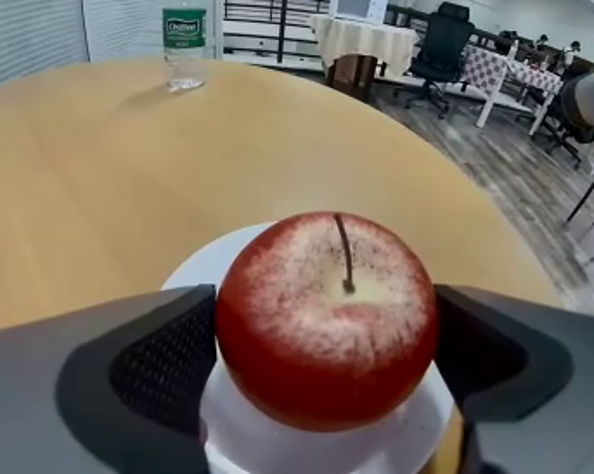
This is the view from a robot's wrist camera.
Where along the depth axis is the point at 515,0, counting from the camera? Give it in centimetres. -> 274.3 centimetres
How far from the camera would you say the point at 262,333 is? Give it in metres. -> 0.088 metres
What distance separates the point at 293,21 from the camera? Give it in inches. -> 98.0 inches
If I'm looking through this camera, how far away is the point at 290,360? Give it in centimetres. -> 8.4 centimetres
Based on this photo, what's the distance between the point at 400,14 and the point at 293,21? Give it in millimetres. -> 1362 millimetres
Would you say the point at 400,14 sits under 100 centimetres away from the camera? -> Nope
